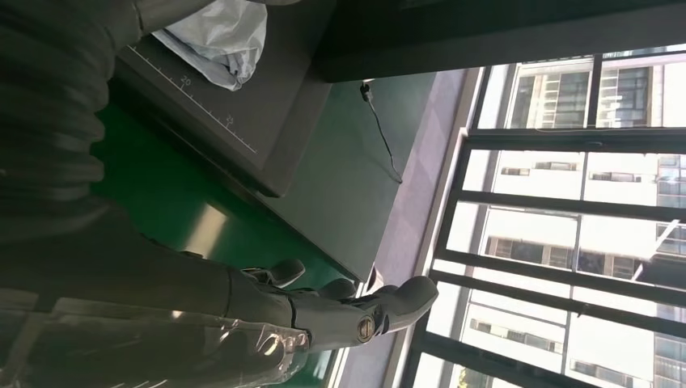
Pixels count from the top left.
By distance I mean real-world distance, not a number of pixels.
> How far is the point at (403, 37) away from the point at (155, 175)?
Taking depth into account, the point at (403, 37) and the point at (155, 175) are 11.0 inches apart.
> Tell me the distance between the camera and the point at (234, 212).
The camera sees the point at (234, 212) at a depth of 16.9 inches.
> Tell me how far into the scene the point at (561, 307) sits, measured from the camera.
The scene depth at the point at (561, 307) is 110.3 inches.
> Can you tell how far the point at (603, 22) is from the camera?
The distance between the camera and the point at (603, 22) comes out to 9.7 inches.
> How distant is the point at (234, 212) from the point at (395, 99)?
Measured point to point, the point at (395, 99) and the point at (234, 212) are 15.1 inches apart.
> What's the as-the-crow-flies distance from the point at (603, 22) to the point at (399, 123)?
The 3D distance between the point at (603, 22) and the point at (399, 123) comes to 17.4 inches.
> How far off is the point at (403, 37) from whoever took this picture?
In this image, the depth of the point at (403, 37) is roughly 13.3 inches.
